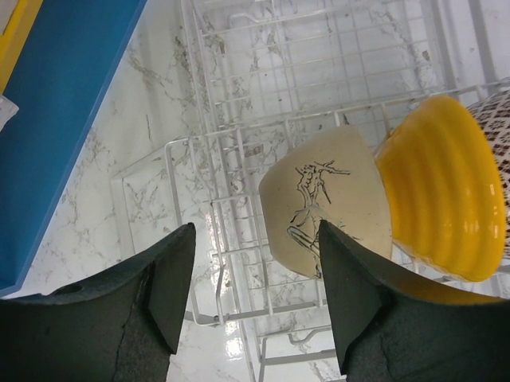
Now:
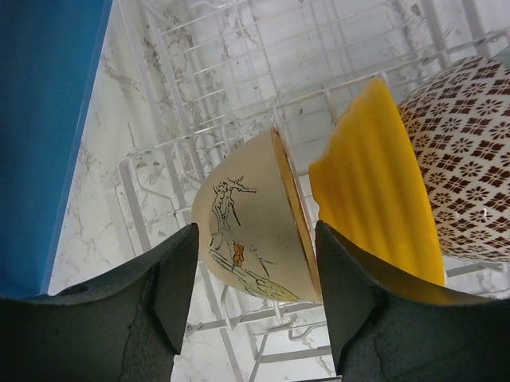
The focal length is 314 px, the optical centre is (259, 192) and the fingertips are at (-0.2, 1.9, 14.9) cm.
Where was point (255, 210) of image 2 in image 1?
[348, 190]
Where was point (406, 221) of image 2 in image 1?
[479, 210]
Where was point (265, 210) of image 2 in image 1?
[359, 190]
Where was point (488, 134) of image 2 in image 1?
out of view
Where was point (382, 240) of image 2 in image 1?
[450, 225]
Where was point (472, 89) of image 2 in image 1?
out of view
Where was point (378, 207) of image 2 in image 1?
[453, 197]
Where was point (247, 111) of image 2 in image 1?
[269, 119]
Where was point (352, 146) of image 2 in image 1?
[427, 145]
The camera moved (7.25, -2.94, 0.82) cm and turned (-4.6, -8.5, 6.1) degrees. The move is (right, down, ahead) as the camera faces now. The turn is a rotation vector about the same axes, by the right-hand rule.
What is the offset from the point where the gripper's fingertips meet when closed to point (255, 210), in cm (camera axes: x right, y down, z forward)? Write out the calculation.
Same point in image 1: (348, 190)
Lens distortion: small
Without the rotation = (348, 190) rotated by (4.6, 8.5, -6.1) degrees = (399, 151)
Shift in x = 399 - 255 = 144 px
Pixels from centre = 399 - 259 = 140 px
Depth = (focal length * move right - pixels from centre * move ahead) / shift = (314 * 7.25 - 140 * 0.82) / 144 = (2276.5 - 114.8) / 144 = 2161.7 / 144 = 15.0 cm
Right of the camera = (x - centre x) * depth / focal length = (255 - 259) * 15.0 / 314 = -0.2 cm
Down from the camera = (y - centre y) * depth / focal length = (210 - 192) * 15.0 / 314 = 0.9 cm
Offset = (right, down, depth) - fingertips = (-0.2, 0.9, 15.0) - (-0.2, 1.9, 14.9) = (0.0, -1.0, 0.1) cm
Between the fingers? maybe
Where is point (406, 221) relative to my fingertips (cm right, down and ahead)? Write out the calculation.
Same point in image 1: (479, 210)
Lens distortion: small
Without the rotation = (479, 210) rotated by (4.6, 8.5, -6.1) degrees = (557, 156)
Shift in x = 557 - 406 = 151 px
Pixels from centre = 557 - 259 = 298 px
Depth = (focal length * move right - pixels from centre * move ahead) / shift = (314 * 7.25 - 298 * 0.82) / 151 = (2276.5 - 244.36) / 151 = 2032.14 / 151 = 13.5 cm
Right of the camera = (x - centre x) * depth / focal length = (406 - 259) * 13.5 / 314 = 6.3 cm
Down from the camera = (y - centre y) * depth / focal length = (221 - 192) * 13.5 / 314 = 1.2 cm
Offset = (right, down, depth) - fingertips = (6.3, 1.2, 13.5) - (-0.2, 1.9, 14.9) = (6.5, -0.7, -1.4) cm
Between the fingers? no
